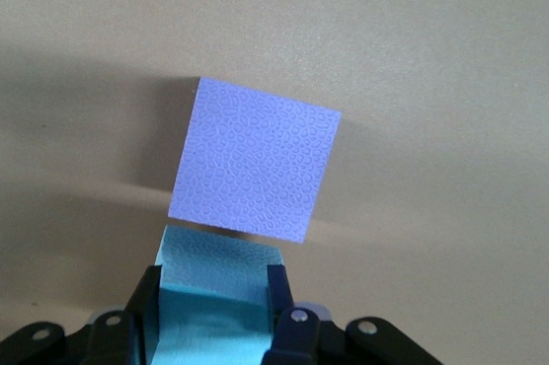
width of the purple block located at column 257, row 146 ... 2.2 inches.
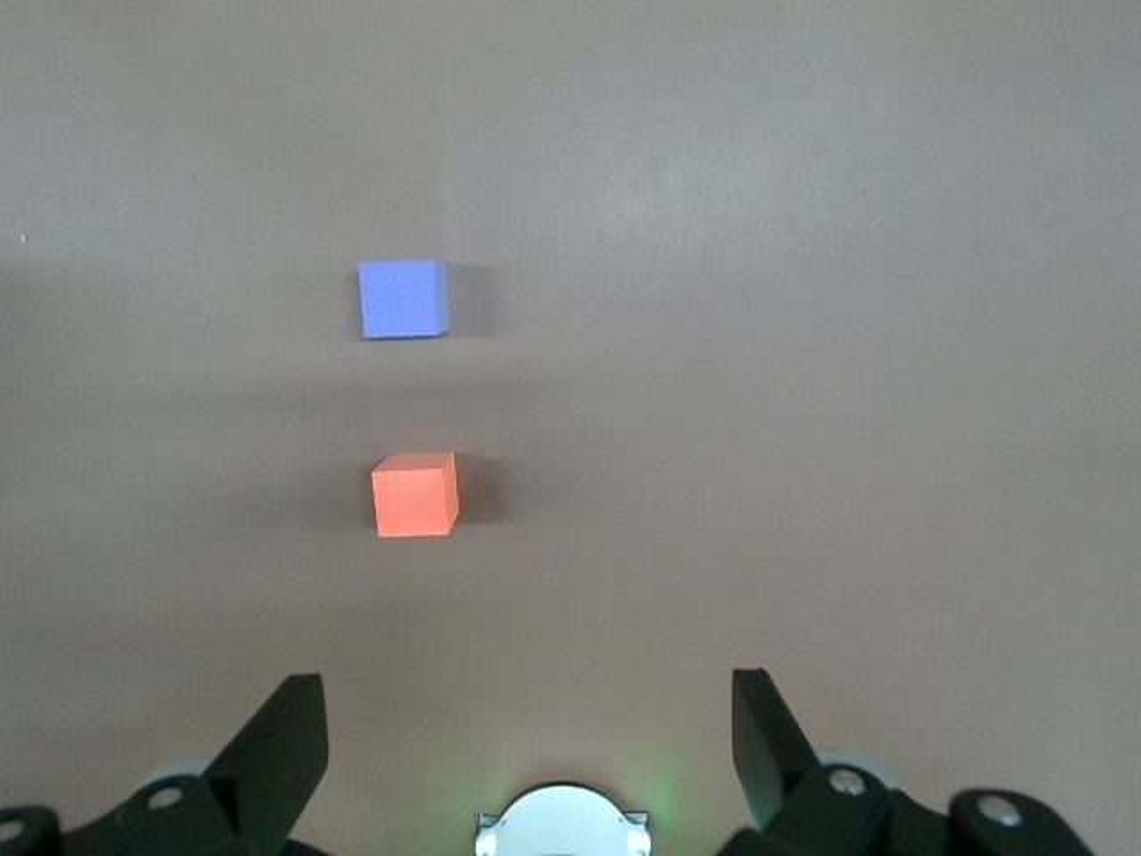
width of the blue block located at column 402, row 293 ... 2.6 inches.
